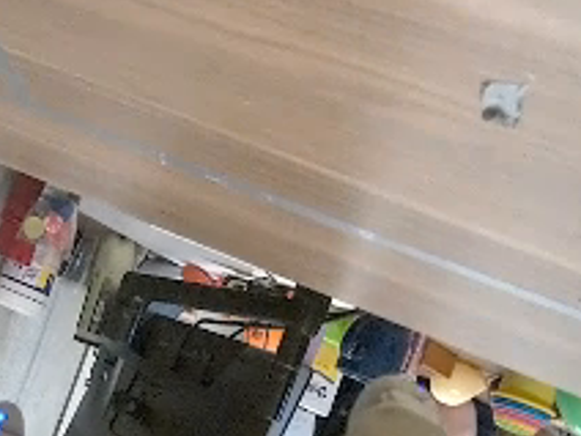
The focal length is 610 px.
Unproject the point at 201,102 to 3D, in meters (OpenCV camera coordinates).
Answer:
(-0.062, -0.068, 0.419)

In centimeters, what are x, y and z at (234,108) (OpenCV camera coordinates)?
(-3.9, -6.2, 40.8)

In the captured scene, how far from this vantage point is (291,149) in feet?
1.45

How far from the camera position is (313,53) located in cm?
31.8

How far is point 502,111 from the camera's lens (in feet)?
1.02

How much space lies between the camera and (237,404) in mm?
962

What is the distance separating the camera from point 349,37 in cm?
29.7

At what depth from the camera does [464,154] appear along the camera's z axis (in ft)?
1.20

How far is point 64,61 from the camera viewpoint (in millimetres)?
432

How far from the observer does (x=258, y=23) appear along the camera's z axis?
1.013 ft

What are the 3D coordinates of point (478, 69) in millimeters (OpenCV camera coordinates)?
(72, -52, 288)

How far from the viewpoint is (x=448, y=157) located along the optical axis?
0.38 meters
